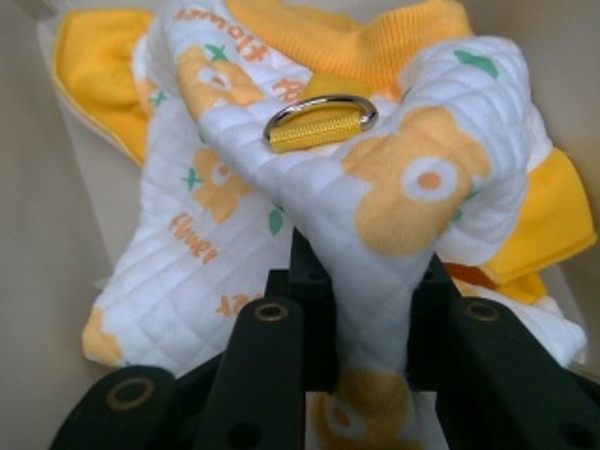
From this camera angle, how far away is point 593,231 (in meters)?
0.14

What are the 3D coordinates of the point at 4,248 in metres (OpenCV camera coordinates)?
(-0.083, 0.007, 0.116)

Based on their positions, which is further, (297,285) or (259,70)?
(259,70)

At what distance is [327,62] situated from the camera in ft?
0.42

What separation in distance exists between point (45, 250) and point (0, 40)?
8.7 centimetres

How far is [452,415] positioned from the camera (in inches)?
2.80

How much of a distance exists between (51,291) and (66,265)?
14 millimetres

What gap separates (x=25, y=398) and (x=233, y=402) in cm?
8.1

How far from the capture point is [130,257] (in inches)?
5.19

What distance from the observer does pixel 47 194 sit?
14.6 centimetres

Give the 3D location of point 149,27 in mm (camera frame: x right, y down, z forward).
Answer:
(-57, -75, 155)

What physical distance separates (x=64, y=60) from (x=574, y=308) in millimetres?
229

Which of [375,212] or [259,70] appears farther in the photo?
[259,70]

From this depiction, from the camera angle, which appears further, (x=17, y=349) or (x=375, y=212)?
(x=17, y=349)

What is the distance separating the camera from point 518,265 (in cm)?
12.0

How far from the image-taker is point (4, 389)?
0.323 feet

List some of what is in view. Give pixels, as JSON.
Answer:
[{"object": "garment", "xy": [383, 188]}, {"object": "metal D-ring", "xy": [321, 117]}]

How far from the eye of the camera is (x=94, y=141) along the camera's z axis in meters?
0.17
